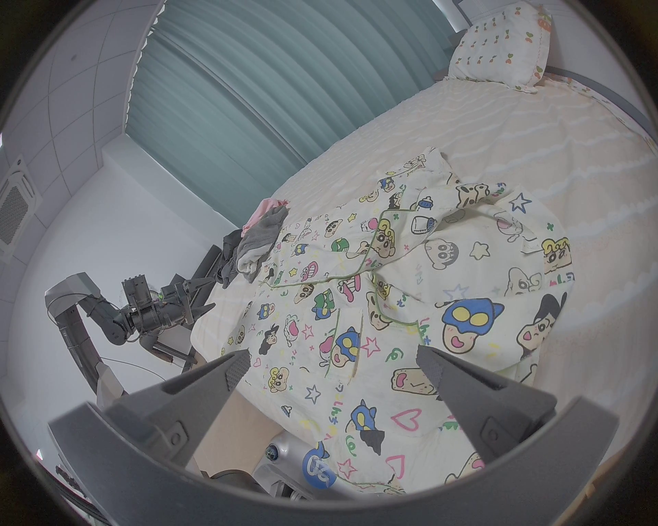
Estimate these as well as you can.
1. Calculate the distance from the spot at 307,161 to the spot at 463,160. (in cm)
164.6 centimetres or so.
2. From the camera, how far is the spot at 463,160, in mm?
That's 233 millimetres.
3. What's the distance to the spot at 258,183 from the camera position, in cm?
Roughly 187.6 centimetres from the viewpoint.
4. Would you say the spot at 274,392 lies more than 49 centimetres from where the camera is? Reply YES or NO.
NO.
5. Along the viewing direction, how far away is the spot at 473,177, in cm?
20.4 centimetres or so.
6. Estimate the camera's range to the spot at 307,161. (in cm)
Its depth is about 158.5 centimetres.
